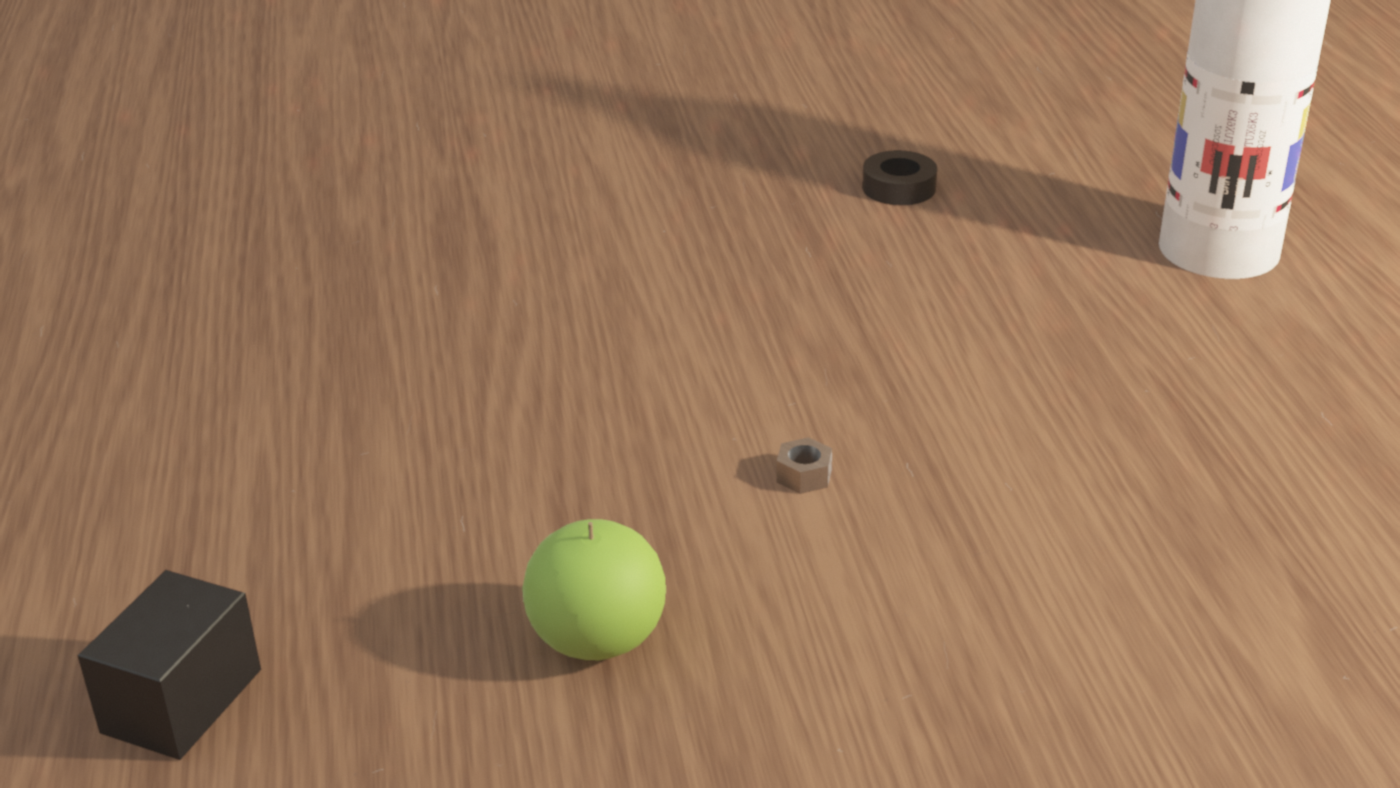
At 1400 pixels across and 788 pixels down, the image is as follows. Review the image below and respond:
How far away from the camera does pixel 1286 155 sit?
1.252m

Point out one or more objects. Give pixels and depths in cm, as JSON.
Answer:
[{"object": "nut", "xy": [804, 465], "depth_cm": 109.1}, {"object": "box", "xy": [170, 663], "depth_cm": 89.4}]

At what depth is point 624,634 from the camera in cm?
94.2

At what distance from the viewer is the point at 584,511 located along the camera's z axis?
1.084m

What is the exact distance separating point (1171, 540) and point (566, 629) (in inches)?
14.57

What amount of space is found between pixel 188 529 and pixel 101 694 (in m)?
0.178

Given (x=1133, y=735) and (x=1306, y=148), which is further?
(x=1306, y=148)

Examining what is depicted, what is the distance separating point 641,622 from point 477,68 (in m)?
0.819

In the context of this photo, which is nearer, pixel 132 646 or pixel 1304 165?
pixel 132 646

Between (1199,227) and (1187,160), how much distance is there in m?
0.050

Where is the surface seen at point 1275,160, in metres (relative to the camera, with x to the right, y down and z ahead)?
(0.404, -0.164, 1.250)

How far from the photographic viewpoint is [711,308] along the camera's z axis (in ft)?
4.187

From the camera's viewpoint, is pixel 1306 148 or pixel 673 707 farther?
pixel 1306 148

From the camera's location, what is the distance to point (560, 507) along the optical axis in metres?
1.087

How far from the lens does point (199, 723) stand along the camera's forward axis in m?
0.925

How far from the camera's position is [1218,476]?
3.621 ft

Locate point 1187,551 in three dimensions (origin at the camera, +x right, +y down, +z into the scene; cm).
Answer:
(28.6, 9.2, 104.4)

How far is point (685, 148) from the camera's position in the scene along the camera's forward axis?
148.7 centimetres
